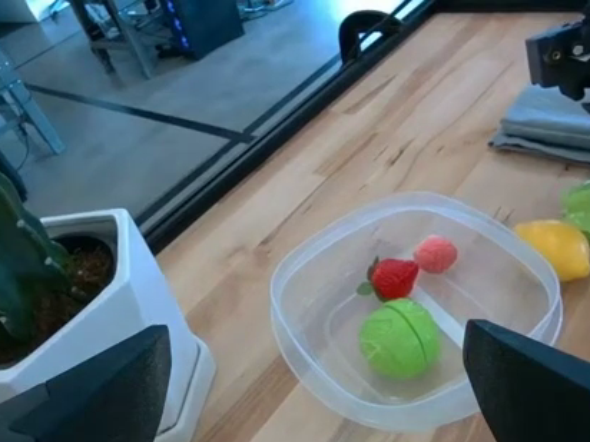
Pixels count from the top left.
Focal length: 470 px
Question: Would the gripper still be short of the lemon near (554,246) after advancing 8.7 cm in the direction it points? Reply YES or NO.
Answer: YES

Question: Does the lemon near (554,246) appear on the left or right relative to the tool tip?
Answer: right

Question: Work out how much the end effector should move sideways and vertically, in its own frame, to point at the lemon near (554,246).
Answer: 18.7 cm right, 4.5 cm down

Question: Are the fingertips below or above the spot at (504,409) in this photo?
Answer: above

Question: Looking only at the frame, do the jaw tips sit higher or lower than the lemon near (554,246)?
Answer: lower

